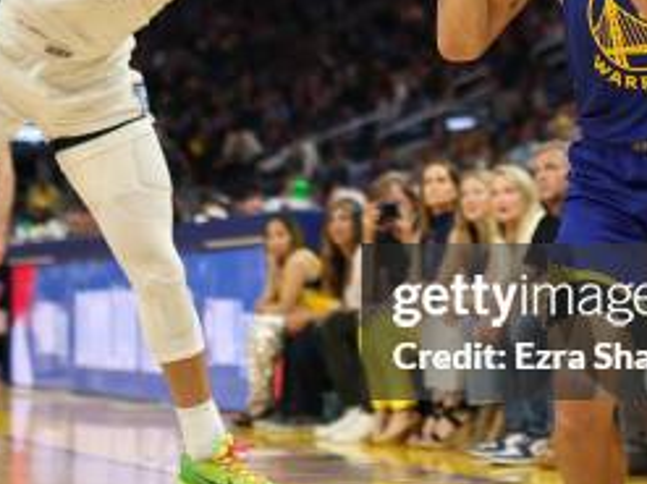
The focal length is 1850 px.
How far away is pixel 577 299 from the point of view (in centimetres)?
428

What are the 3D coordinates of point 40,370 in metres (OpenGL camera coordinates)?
(-2.44, -1.11, -15.95)

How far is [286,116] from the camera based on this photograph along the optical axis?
27.2m

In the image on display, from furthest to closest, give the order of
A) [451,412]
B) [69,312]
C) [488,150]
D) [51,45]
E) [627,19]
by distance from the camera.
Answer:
[488,150], [69,312], [451,412], [51,45], [627,19]

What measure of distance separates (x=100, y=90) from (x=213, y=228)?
7789 mm

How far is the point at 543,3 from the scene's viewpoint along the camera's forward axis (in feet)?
91.1

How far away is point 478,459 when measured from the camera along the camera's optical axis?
9.53 meters

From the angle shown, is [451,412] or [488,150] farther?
[488,150]

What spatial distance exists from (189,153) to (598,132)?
21.3 metres

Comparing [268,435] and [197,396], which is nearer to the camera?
[197,396]

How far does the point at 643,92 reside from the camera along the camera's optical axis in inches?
166

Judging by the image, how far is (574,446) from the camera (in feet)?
14.1

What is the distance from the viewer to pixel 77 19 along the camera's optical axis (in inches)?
202

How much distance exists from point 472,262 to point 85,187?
4663 mm

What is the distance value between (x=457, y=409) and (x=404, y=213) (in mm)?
1189

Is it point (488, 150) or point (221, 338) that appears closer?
point (221, 338)

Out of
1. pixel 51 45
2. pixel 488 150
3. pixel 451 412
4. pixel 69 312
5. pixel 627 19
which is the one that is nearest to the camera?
pixel 627 19

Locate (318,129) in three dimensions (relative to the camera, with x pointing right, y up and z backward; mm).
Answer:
(-75, 1619, -26584)

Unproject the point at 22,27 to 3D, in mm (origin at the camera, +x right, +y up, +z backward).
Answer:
(-857, 610, -5202)

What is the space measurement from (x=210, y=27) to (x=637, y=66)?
2772 cm

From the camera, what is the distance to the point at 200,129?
26.6 m

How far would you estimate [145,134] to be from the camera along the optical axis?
5330 millimetres

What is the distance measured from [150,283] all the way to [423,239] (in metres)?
5.41
